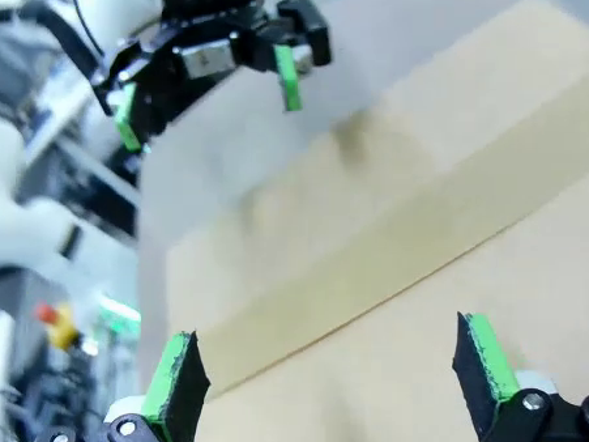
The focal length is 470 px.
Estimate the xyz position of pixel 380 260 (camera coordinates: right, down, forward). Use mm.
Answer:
(45, 21, 246)

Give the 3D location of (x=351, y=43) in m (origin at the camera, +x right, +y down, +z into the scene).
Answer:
(0.073, -0.229, 0.584)

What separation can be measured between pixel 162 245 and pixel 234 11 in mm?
360

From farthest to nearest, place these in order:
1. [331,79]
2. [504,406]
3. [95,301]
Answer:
[95,301] > [331,79] > [504,406]

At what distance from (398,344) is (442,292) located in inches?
1.26

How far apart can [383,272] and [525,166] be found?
9.2cm

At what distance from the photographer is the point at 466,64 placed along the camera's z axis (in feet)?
0.94

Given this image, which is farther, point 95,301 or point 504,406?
point 95,301

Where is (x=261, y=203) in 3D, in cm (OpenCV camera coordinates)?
(-2.3, -1.2, 33.3)

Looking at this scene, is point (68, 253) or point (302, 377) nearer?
point (302, 377)

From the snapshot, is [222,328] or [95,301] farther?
[95,301]

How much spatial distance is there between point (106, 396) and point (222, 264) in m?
0.55

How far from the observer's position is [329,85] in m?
0.56

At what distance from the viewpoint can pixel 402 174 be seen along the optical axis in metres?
0.27

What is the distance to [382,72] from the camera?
51.3cm

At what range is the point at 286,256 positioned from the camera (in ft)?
0.95

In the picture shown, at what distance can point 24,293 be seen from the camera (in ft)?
9.72

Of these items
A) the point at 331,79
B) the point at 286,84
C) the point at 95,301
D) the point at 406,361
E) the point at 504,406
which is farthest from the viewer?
the point at 95,301

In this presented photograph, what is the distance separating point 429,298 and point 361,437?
2.85 inches

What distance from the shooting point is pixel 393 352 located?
0.21m

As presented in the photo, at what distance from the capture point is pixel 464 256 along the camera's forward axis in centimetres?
21.8

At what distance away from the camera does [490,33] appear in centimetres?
28.8

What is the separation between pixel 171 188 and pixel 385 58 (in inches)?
13.23
